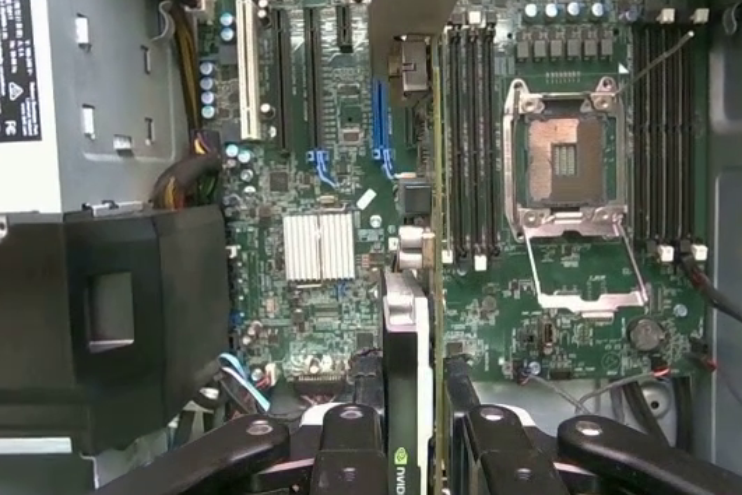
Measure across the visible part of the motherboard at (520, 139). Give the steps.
Real size ≈ 30.5 cm
Edge pixels: (223, 146), (704, 135)
Size in pixels = √((704 − 223)² + (146 − 135)²) = 481 px
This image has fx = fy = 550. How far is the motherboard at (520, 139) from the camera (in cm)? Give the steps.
Distance = focal length × real size ÷ size in pixels = 550 × 30.5 ÷ 481 = 34.9 cm
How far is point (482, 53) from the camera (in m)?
0.345
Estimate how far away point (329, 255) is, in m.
0.353
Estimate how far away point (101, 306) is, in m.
0.230
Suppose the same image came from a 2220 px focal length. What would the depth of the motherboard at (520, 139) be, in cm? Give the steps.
Distance = focal length × real size ÷ size in pixels = 2220 × 30.5 ÷ 481 = 140.8 cm
